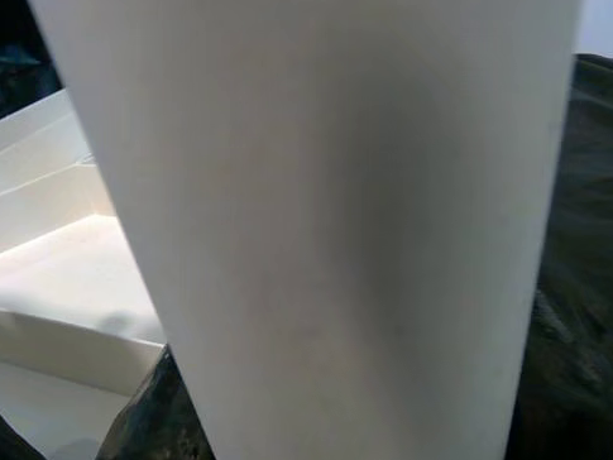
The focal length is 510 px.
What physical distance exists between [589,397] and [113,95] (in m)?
0.06

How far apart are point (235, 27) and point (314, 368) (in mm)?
33

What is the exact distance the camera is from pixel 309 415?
0.171 feet

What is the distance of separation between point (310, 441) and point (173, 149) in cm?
3.3

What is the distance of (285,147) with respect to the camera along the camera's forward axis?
45 millimetres

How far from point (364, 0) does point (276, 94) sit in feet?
0.03

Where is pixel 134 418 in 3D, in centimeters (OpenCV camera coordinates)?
(-2.0, 2.3, 6.0)

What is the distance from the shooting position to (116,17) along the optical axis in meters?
0.04

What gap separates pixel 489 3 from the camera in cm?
4.3

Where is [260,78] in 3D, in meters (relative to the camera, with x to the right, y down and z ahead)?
(-0.004, -0.013, 0.043)

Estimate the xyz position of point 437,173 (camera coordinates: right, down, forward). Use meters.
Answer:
(0.012, -0.005, 0.047)

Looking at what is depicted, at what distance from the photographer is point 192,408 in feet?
0.20

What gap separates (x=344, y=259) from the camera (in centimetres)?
5.0

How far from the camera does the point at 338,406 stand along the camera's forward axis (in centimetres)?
5.2

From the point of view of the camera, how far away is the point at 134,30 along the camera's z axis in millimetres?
41

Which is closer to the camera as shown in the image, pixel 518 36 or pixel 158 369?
pixel 518 36

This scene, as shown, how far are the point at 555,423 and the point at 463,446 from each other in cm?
1.1

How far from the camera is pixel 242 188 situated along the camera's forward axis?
0.05 m

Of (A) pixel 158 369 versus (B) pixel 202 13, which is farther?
(A) pixel 158 369

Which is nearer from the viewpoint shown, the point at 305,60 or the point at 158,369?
the point at 305,60
